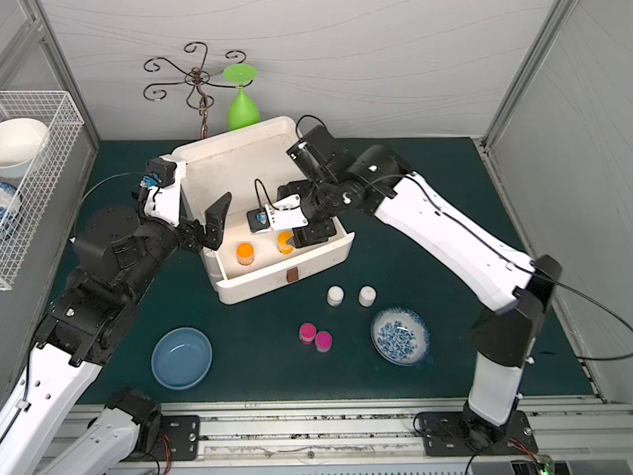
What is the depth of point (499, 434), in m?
0.64
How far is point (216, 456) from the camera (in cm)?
73.6
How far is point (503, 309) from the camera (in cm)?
46.6
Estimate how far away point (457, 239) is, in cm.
48.3
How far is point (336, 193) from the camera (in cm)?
54.1
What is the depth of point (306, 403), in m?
0.80
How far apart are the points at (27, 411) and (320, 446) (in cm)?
52.1
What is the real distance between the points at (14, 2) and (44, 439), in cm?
87.8
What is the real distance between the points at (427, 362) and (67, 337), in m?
0.68
